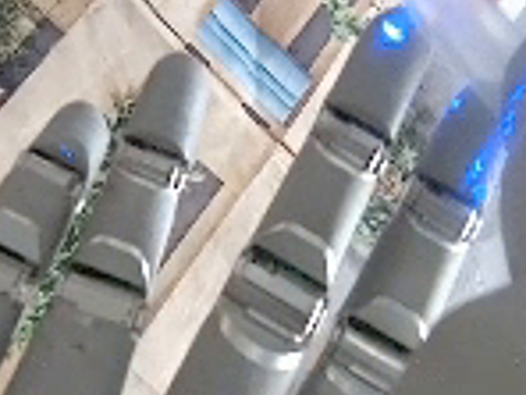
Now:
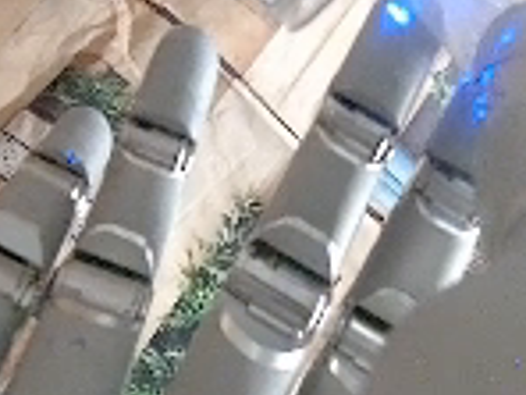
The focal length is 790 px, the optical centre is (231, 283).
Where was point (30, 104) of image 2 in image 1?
out of view
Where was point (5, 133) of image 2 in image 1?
out of view
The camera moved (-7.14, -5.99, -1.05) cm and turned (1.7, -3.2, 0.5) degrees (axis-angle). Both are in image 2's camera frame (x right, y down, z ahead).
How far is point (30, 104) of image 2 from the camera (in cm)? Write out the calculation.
Match in image 1: out of view, so can't triangulate
Depth by eye ~ 68.5 cm
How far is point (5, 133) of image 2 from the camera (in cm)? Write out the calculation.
Match in image 1: out of view, so can't triangulate
Depth by eye ~ 67.3 cm
